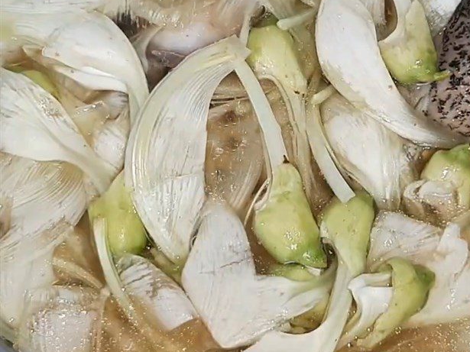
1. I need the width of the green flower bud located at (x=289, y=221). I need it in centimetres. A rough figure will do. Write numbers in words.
Two centimetres.
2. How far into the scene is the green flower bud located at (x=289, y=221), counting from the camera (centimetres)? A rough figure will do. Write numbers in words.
Thirty-nine centimetres.
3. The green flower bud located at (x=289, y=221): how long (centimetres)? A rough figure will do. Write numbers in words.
Four centimetres.
